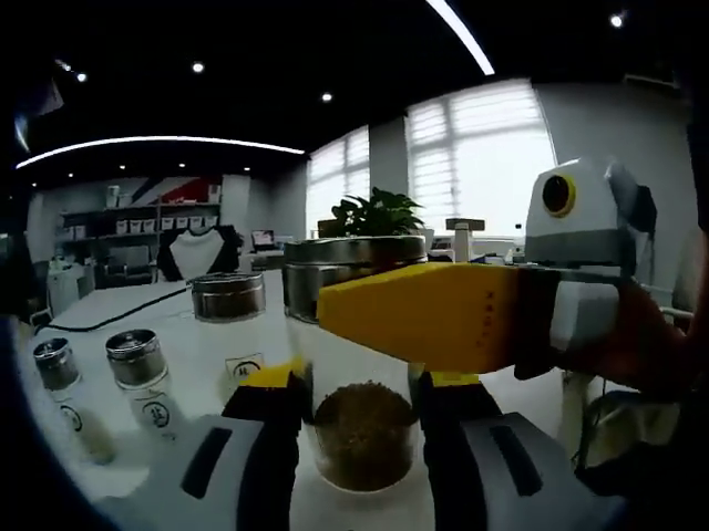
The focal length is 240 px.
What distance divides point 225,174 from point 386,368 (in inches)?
219.97

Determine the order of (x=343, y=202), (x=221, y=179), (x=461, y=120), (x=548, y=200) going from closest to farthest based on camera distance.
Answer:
(x=548, y=200) < (x=343, y=202) < (x=461, y=120) < (x=221, y=179)

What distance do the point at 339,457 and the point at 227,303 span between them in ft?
0.350

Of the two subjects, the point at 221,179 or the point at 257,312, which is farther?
the point at 221,179

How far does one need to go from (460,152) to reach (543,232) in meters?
2.548

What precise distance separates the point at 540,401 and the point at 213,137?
3996mm

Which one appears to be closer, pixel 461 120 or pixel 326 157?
pixel 461 120

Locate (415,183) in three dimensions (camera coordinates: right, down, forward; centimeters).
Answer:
(64.0, -95.7, 260.7)

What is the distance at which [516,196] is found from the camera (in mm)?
1794

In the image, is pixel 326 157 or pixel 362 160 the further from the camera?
pixel 326 157

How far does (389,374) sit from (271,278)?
3.061 ft

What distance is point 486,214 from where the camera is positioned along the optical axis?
204.6 centimetres

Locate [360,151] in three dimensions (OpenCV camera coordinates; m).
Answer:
(-0.023, -1.675, 3.186)

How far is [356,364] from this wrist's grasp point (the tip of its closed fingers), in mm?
52

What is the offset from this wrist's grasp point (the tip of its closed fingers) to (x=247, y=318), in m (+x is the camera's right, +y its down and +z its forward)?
(-0.069, -0.016, 0.007)

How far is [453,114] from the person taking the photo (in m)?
2.114

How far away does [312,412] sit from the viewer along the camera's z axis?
0.278ft

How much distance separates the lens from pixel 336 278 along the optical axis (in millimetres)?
71

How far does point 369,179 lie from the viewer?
3.060 meters

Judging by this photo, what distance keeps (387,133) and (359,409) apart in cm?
324.3

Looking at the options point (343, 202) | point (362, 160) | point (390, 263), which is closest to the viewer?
point (390, 263)

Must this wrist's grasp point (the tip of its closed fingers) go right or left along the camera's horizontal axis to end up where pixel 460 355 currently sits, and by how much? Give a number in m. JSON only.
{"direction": "right", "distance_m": 0.025}

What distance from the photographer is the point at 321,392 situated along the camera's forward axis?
8.0cm

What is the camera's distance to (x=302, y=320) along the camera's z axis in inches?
3.07

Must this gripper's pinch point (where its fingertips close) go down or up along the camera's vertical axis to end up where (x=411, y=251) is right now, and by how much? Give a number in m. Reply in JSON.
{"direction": "up", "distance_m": 0.054}

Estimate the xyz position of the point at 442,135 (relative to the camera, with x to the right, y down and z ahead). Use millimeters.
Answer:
(922, -1468, 2268)

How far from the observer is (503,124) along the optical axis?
1.737 meters
